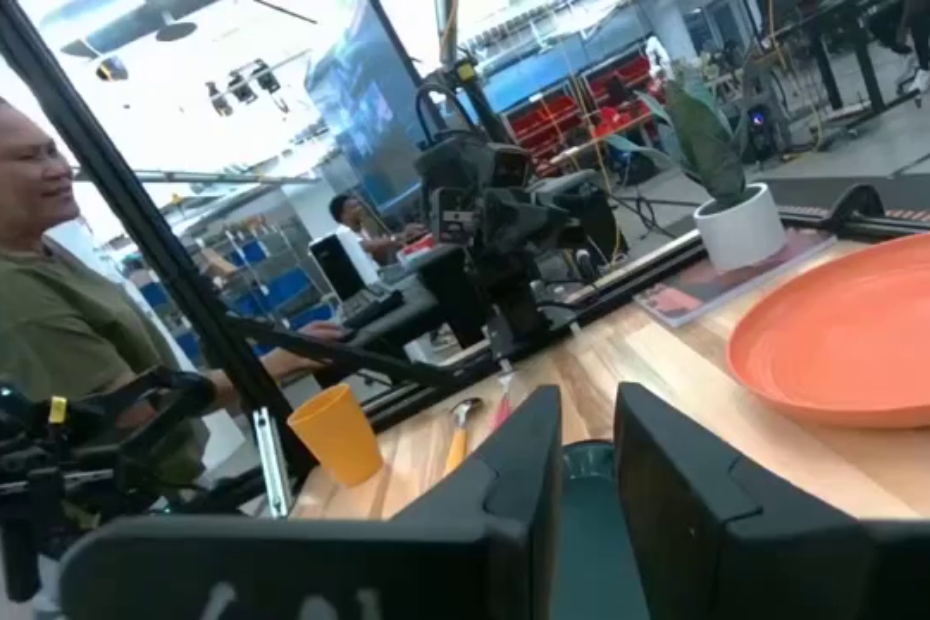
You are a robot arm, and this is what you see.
From one end to the other, the cup at (x=328, y=421) is roughly 11.0 cm.
A gripper closing on the cup at (x=328, y=421) needs an opening of about 6.6 cm.
The distance from the camera to the plate at (x=917, y=334) is 41.7 cm.
